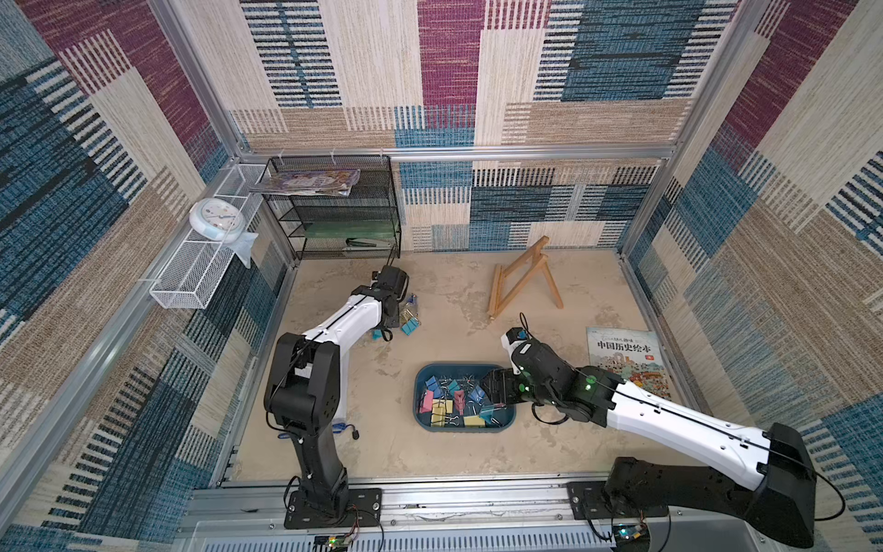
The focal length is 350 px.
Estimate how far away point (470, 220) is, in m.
1.16
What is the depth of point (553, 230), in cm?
121.0
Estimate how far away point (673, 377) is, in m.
0.95
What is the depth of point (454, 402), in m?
0.88
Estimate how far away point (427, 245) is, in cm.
124.0
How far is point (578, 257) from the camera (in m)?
1.22
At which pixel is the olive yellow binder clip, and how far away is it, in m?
(471, 421), 0.849 m
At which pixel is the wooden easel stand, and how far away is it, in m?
(506, 284), 1.094 m
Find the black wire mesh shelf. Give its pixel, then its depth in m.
(328, 209), 1.123 m
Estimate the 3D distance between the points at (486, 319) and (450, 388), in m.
0.25
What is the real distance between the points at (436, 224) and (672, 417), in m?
0.87
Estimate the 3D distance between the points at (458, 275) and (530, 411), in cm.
48.0
